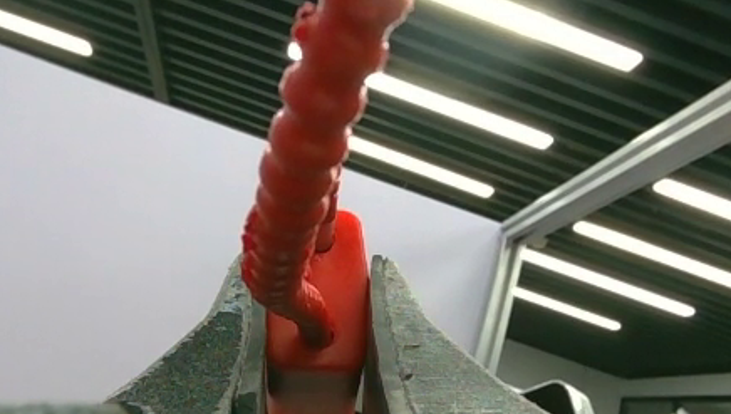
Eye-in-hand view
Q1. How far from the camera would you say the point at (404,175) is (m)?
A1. 3.82m

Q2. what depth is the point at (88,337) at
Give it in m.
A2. 0.85m

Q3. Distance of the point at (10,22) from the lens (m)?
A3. 3.53m

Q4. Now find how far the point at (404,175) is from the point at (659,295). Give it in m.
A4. 1.80m

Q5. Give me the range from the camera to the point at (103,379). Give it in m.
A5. 0.84m

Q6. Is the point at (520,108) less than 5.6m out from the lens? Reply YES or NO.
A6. YES

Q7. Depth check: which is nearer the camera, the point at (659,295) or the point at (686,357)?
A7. the point at (659,295)

